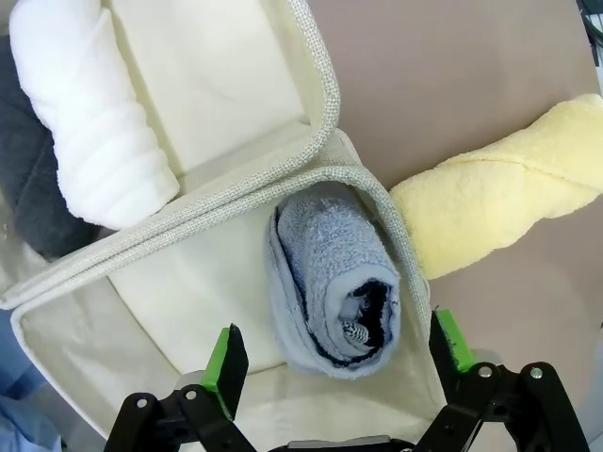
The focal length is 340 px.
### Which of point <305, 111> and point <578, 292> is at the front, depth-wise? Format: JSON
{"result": "point <305, 111>"}

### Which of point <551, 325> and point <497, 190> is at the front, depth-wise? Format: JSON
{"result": "point <497, 190>"}

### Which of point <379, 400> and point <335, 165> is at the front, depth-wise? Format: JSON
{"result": "point <335, 165>"}

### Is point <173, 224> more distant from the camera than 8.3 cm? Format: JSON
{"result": true}

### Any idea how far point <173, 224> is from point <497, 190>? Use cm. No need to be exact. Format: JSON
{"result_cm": 21}

